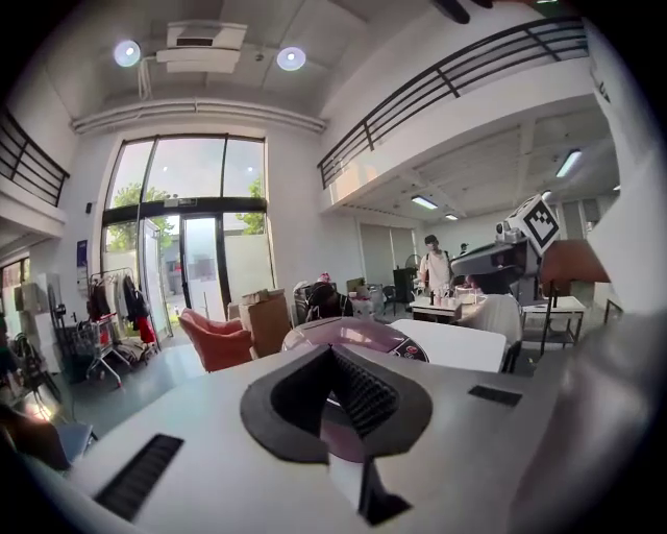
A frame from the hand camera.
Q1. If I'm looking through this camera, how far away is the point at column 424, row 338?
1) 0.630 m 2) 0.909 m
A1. 1) 0.630 m

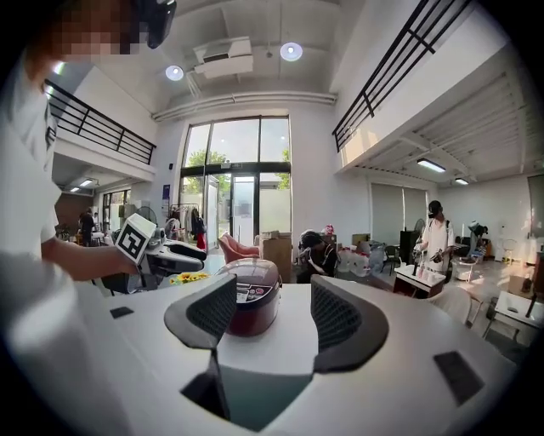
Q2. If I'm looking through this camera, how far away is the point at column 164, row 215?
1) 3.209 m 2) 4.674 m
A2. 1) 3.209 m

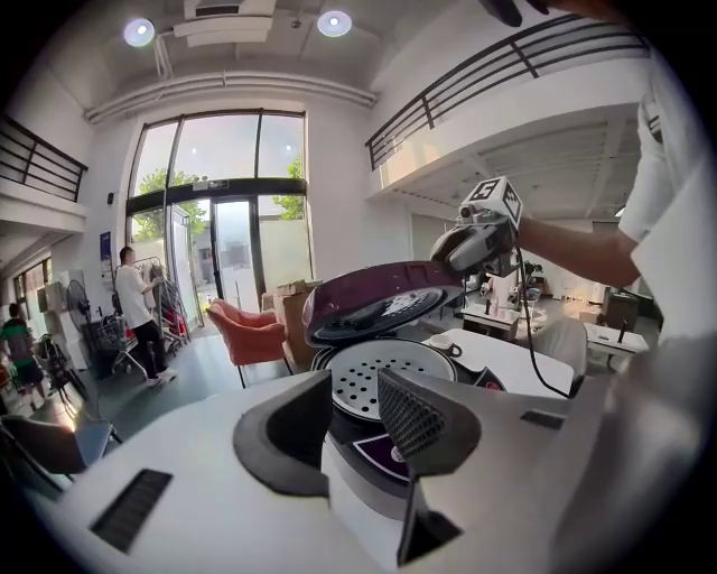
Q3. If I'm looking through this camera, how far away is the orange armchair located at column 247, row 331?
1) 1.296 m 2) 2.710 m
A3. 1) 1.296 m

